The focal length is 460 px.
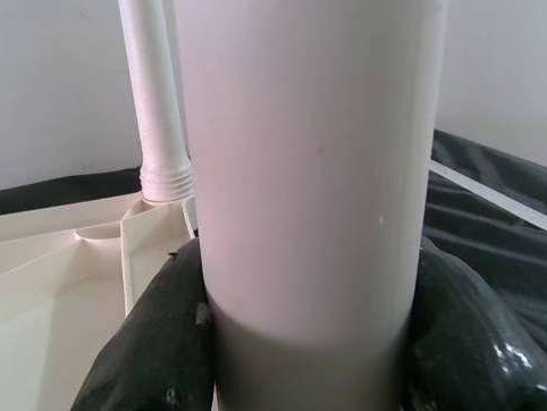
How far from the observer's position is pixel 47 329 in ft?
1.078

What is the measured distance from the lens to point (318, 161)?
0.059 m

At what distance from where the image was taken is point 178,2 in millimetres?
64

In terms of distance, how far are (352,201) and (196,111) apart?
0.082ft

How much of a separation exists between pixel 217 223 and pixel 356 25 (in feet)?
0.105

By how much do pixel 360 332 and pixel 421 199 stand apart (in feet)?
0.068

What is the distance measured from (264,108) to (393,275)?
2.9 cm

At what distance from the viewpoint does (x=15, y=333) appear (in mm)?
328

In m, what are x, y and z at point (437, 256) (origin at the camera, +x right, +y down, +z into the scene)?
(0.027, 0.008, 0.076)

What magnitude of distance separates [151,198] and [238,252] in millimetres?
340

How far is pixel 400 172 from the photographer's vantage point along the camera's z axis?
62 mm

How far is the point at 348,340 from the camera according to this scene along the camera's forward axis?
0.065 meters

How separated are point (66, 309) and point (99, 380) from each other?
0.323 m

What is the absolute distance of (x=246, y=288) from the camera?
65 millimetres

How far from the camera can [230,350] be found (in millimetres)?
71

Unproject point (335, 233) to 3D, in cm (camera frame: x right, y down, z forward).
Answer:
(0.8, 0.4, 6.1)

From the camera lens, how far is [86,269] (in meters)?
0.379

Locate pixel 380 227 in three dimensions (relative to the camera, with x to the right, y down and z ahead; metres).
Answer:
(0.014, 0.003, 0.062)
